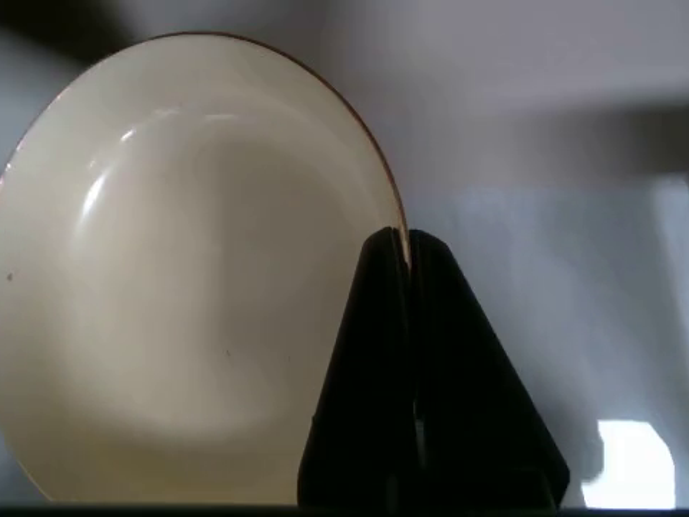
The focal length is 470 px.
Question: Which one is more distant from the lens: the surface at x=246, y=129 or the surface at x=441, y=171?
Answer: surface at x=441, y=171

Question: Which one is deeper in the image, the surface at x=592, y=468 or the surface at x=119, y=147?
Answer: surface at x=592, y=468

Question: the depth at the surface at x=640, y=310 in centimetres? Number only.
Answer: 56.1

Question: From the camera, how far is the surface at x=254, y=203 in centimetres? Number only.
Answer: 17.6

